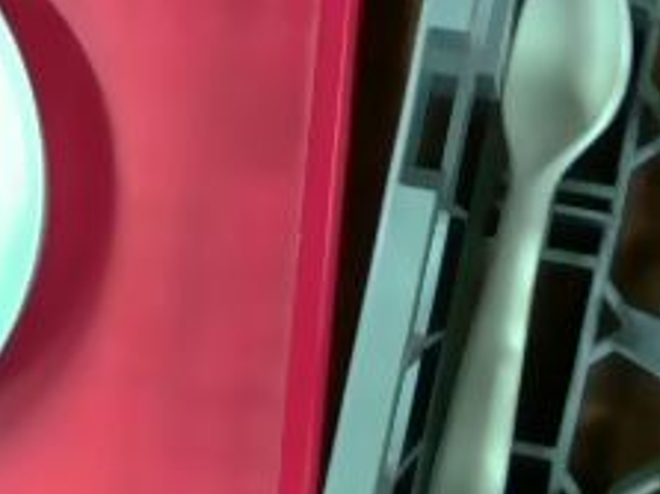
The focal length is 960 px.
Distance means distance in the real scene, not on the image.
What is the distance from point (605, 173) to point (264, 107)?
9.8cm

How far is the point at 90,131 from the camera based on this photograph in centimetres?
29.2

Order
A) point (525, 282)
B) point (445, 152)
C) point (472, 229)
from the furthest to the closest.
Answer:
point (472, 229), point (525, 282), point (445, 152)

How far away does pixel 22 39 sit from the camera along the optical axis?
0.295m

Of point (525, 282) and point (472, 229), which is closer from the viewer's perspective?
point (525, 282)

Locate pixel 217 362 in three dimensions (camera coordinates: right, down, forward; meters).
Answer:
(-0.034, 0.035, 0.285)

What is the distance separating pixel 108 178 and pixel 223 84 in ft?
0.149

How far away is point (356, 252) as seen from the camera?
27.6 cm

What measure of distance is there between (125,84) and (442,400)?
0.133 metres

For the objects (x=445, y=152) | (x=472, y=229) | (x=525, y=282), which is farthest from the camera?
(x=472, y=229)

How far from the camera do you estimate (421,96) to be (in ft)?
0.595

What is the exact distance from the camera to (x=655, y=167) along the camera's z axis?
0.263 metres

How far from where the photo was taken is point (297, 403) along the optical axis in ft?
0.909

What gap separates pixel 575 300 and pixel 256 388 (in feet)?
0.313

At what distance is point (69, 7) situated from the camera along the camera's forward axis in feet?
0.960

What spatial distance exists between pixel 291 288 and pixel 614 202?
93 millimetres

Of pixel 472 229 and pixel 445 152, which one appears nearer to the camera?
pixel 445 152

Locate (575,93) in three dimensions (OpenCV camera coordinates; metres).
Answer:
(0.059, -0.037, 0.235)

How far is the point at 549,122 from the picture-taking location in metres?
0.237

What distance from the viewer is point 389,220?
17.8 cm

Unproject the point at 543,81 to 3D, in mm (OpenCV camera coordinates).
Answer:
(53, -41, 241)
